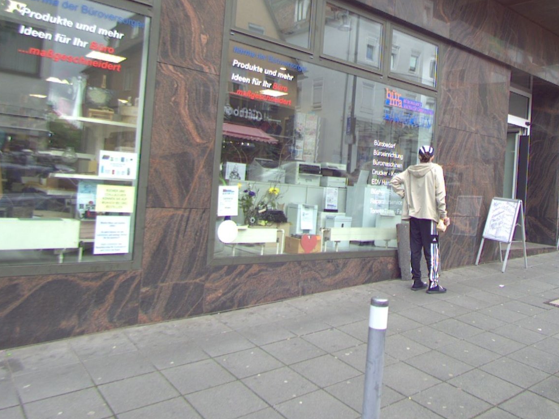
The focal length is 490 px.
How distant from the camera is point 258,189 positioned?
6.22 meters

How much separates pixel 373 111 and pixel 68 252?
6.59 metres

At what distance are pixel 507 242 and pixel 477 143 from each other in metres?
2.41

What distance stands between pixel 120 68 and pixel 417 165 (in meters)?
3.43

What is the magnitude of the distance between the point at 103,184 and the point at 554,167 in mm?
7973

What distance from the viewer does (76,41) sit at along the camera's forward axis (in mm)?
3840

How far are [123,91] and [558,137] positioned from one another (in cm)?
788

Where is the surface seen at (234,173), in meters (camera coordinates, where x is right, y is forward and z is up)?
(-0.56, 6.25, 0.45)

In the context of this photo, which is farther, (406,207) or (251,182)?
(251,182)

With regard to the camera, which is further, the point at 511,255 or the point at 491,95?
the point at 511,255

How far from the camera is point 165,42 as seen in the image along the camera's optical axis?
4186mm

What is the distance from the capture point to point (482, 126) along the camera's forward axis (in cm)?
702

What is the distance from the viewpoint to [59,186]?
4.73 meters

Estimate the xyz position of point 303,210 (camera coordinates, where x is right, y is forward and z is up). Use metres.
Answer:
(0.32, 6.35, -0.01)

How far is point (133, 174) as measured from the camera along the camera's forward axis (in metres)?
4.22

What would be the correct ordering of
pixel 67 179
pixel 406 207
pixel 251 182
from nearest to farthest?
pixel 67 179 < pixel 406 207 < pixel 251 182

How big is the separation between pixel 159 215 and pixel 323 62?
7.74 feet

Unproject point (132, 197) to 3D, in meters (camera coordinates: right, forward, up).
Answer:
(-1.23, 4.24, 0.10)

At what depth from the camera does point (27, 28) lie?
3.62m

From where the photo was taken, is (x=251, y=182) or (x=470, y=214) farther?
(x=470, y=214)

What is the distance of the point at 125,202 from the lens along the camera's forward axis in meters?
4.21

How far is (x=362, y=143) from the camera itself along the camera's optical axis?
30.6ft

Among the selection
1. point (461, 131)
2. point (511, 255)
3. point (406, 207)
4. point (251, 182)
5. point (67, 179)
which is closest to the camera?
point (67, 179)
